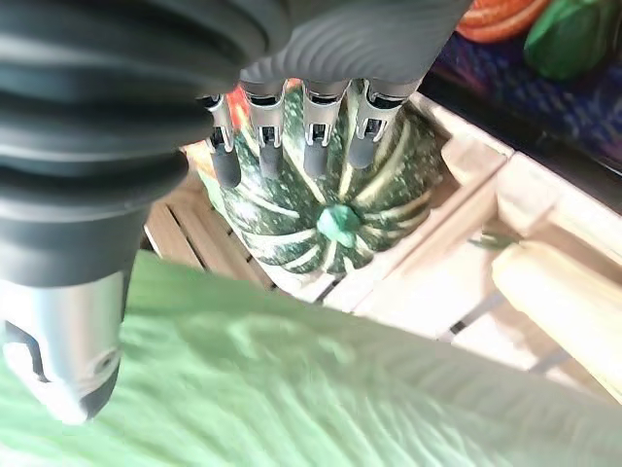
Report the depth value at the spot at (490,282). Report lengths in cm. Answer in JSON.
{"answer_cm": 38.7}
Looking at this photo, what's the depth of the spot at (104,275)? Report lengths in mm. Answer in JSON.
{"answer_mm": 61}
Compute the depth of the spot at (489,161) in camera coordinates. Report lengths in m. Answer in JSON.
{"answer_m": 0.279}
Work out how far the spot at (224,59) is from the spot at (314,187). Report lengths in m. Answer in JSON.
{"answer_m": 0.268}
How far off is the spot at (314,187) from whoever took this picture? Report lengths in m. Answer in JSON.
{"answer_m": 0.319}
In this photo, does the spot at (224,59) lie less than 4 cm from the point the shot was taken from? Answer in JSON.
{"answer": false}
